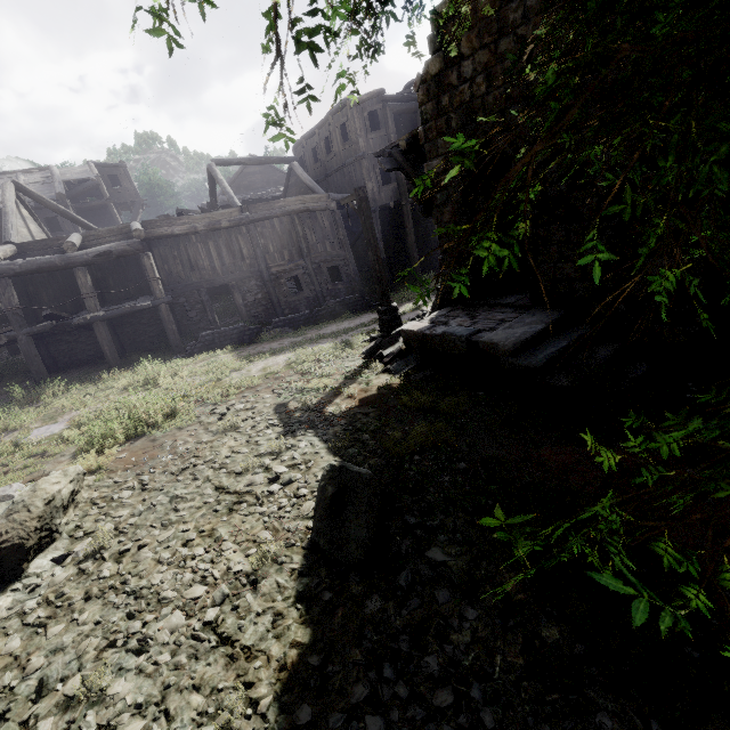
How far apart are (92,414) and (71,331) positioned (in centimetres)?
900

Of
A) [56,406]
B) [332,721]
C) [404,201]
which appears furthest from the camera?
[404,201]

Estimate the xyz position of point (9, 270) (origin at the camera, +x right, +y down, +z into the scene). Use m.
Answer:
(-12.29, -3.25, 12.62)

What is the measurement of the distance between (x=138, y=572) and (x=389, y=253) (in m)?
23.2

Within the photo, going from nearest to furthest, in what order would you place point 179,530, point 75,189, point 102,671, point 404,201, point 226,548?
point 102,671 < point 226,548 < point 179,530 < point 404,201 < point 75,189

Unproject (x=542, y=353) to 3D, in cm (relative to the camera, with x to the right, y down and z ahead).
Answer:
(351, -24, 723)

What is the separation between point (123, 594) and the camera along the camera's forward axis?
13.7 ft

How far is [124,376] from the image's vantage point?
12508 mm

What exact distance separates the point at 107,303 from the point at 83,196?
87.5ft

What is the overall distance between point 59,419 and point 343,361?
7.60m

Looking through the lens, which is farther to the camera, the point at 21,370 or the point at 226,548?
the point at 21,370

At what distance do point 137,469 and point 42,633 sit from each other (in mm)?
3071

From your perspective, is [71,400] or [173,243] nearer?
[71,400]

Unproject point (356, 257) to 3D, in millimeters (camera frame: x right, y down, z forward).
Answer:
(-679, -8555, 28969)

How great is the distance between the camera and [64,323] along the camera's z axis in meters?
13.6

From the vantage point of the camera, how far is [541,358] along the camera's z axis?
702 centimetres

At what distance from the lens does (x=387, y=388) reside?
847 cm

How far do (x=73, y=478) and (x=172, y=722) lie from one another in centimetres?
398

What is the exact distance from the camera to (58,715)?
10.4 ft

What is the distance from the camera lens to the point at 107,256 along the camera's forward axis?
13.9 m

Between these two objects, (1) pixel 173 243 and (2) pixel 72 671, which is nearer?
(2) pixel 72 671

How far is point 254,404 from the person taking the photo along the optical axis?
29.2 feet

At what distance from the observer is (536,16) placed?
22.2 feet
